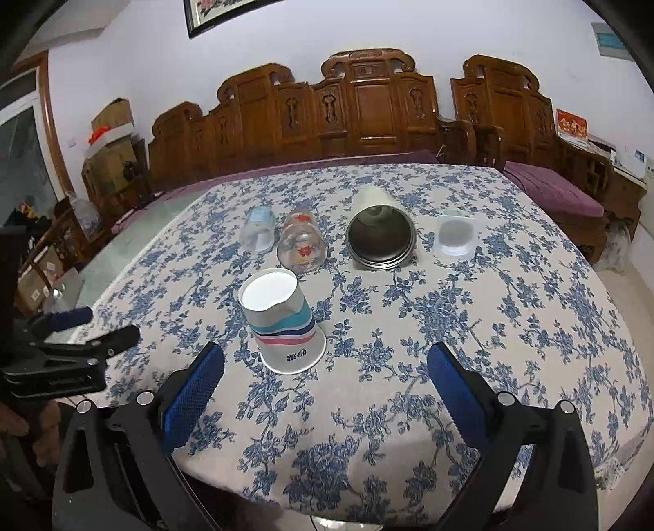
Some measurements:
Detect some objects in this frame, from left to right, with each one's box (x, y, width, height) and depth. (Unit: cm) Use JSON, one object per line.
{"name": "blue floral tablecloth", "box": [73, 165, 580, 357], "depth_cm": 17.5}
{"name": "carved wooden sofa", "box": [149, 49, 328, 141], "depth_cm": 113.2}
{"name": "carved wooden armchair", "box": [149, 102, 62, 89], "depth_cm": 151.3}
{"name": "clear plastic cup", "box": [239, 205, 36, 49], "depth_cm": 39.9}
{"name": "clear plastic cup", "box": [277, 209, 49, 65], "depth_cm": 37.7}
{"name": "carved wooden armchair", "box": [311, 48, 165, 116], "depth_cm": 113.0}
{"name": "white plastic container", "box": [434, 210, 46, 50], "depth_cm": 31.0}

